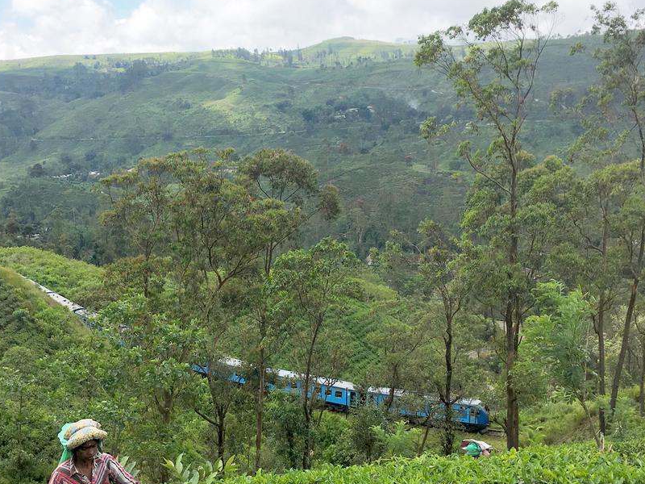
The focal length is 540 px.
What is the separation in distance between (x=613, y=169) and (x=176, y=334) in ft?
44.1

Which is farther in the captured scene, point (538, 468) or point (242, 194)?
point (242, 194)

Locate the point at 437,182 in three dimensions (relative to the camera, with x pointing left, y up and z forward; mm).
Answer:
(-14399, 7557, 71005)

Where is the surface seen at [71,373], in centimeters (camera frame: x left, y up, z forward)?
(434, -227, 906)

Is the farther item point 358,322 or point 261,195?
point 358,322

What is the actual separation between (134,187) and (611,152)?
14.8m

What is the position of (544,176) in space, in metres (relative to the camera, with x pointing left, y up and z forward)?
(-5.81, 1.74, 15.03)

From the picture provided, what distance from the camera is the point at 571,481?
4.02 metres

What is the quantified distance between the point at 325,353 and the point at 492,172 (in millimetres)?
7320

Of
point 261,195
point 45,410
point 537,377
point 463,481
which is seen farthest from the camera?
point 261,195

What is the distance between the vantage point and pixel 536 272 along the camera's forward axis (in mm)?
14822

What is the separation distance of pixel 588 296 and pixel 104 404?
1193 cm

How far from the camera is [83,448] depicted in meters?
3.91

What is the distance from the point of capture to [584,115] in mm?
18549

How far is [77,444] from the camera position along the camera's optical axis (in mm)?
3832

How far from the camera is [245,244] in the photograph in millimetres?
14715

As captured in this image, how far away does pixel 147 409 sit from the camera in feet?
35.0

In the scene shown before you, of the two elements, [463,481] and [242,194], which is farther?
[242,194]

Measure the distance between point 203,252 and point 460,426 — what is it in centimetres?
1395

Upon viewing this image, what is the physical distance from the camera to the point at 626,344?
667 inches

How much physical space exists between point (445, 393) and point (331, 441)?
419 centimetres

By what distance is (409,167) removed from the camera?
78.0 meters

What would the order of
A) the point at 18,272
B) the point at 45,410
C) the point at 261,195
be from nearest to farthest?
1. the point at 45,410
2. the point at 261,195
3. the point at 18,272
